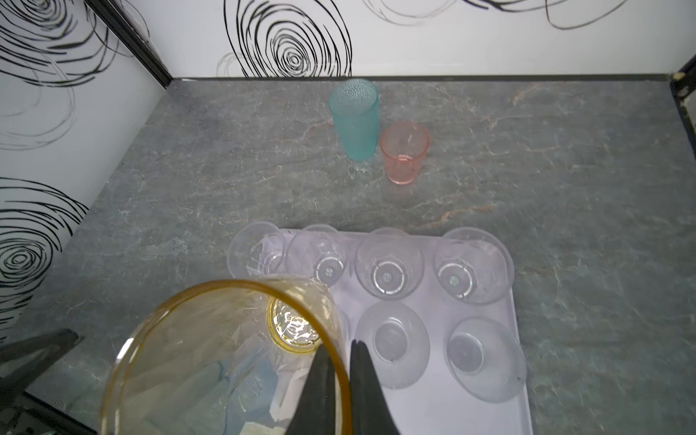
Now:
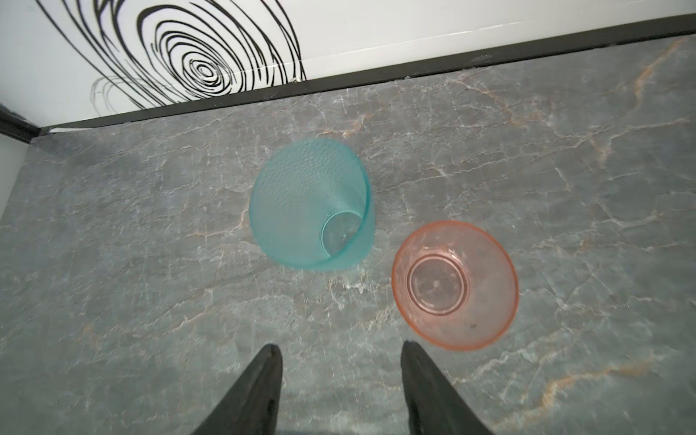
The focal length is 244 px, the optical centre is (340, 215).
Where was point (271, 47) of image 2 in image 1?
[336, 52]
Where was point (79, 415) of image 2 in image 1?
[192, 219]
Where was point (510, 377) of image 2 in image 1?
[428, 209]
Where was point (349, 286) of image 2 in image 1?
[358, 169]
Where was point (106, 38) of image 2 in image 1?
[248, 32]
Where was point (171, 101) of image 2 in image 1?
[266, 75]
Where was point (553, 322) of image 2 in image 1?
[453, 189]
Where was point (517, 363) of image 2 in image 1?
[433, 204]
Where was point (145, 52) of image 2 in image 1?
[265, 43]
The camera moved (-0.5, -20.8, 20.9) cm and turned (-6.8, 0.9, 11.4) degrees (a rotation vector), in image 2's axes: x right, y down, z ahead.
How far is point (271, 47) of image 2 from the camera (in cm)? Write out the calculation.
Same point in image 1: (336, 52)
Lens distortion: small, but non-square pixels can throw off triangulation
Estimated depth ≈ 31.6 cm
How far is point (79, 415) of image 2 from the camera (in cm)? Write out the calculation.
Same point in image 1: (192, 219)
Lens distortion: small, but non-square pixels can throw off triangulation
Estimated depth ≈ 28.1 cm
